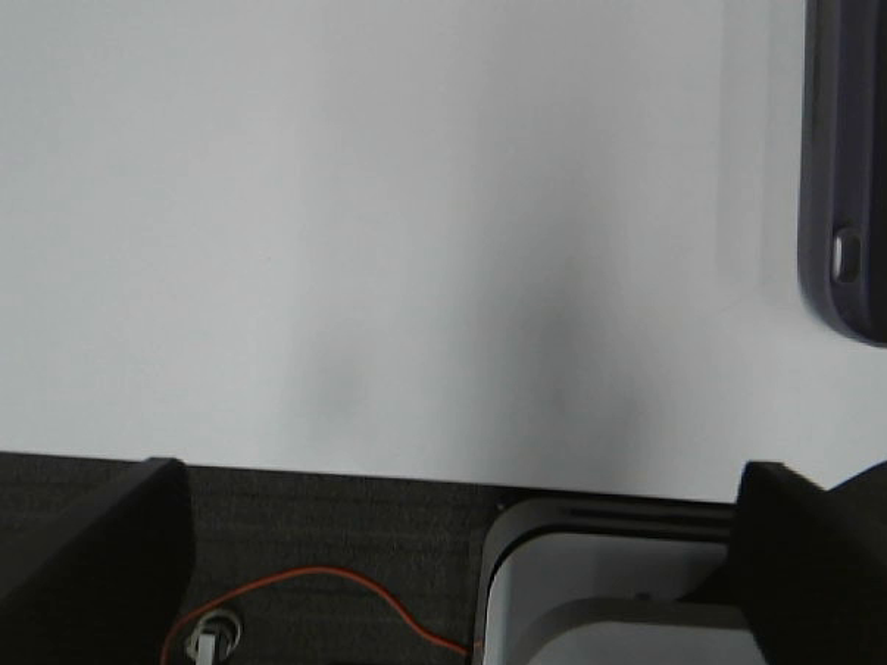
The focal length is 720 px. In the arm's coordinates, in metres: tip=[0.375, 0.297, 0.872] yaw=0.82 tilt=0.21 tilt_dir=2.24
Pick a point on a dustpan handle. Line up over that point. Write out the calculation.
Dustpan handle: pixel (853, 164)
Going straight down, the gripper lands at: (447, 344)
Offset right in the picture ~ 0.137 m
Offset up in the picture ~ 0.067 m
Picture right, in the arm's axes = (cos(yaw), sin(yaw)) = (cos(0.82), sin(0.82)) = (0.682, 0.731)
Picture up, in the arm's axes = (-sin(yaw), cos(yaw)) = (-0.731, 0.682)
Move = offset right * picture right + offset up * picture up = 0.137 * (0.682, 0.731) + 0.067 * (-0.731, 0.682) = (0.044, 0.146) m
Target = tip + move = (0.375, 0.297) + (0.044, 0.146) = (0.419, 0.443) m
Length of the move = sqrt(0.044**2 + 0.146**2) = 0.152 m
Lined up to begin with (within 0.02 m)? 0.152 >= 0.02, so no
